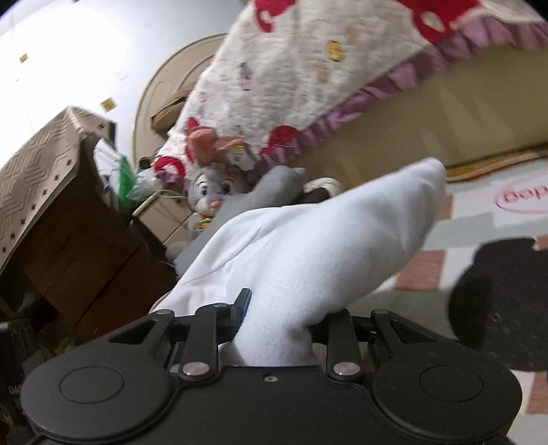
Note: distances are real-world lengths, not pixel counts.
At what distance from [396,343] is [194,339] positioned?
0.200 ft

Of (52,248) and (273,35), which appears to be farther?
(52,248)

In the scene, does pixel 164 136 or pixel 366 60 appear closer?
pixel 366 60

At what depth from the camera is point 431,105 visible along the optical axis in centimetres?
36.2

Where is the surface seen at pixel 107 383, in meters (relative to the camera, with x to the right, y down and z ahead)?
(-0.039, 0.035, 0.044)

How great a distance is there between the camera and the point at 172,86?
120.5 centimetres

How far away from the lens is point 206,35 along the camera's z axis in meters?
1.305

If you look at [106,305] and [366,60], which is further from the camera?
[106,305]

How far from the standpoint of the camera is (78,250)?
0.568 m

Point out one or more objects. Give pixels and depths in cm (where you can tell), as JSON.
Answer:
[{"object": "dark garment", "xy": [497, 294]}, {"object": "checked rug", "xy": [462, 226], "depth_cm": 29.1}, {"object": "white garment", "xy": [308, 246]}, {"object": "brown cabinet", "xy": [69, 223], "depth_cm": 55.1}]

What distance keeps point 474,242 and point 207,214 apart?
0.721m

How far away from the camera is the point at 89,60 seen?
96.5 centimetres

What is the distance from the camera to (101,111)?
106.2 cm

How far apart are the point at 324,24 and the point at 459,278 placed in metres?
0.488

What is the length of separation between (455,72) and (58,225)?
0.981 metres

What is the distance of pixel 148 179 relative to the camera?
2.965ft

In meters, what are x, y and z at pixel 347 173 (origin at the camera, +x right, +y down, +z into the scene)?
(0.193, -0.161, 0.613)

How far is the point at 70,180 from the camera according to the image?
50.1 centimetres
